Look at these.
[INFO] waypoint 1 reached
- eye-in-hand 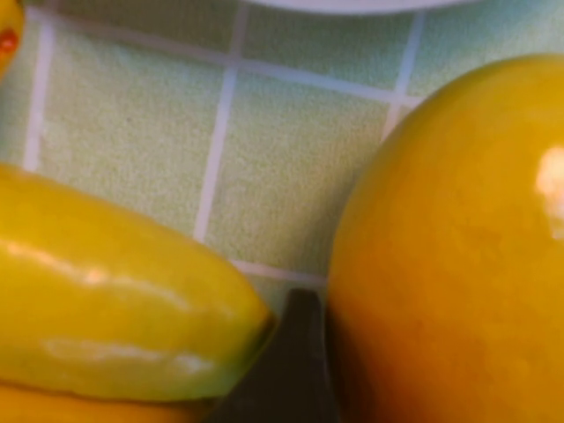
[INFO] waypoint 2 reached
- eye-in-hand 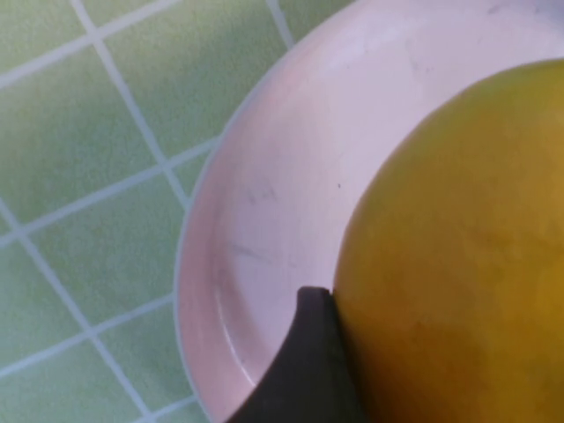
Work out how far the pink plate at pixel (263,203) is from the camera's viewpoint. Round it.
approximately 16 cm

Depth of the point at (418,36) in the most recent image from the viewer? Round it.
approximately 15 cm

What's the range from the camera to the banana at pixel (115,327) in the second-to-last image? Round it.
approximately 9 cm

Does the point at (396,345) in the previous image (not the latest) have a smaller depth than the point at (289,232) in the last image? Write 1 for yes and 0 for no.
1

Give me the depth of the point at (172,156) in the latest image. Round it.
approximately 16 cm

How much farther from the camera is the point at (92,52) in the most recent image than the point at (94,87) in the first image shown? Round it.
4 cm

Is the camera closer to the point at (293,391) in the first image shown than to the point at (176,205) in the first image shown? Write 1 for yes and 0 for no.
1

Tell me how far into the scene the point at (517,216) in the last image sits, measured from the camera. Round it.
approximately 8 cm

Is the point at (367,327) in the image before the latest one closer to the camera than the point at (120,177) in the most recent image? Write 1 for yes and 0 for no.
1

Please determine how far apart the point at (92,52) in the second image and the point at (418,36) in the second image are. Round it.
approximately 9 cm

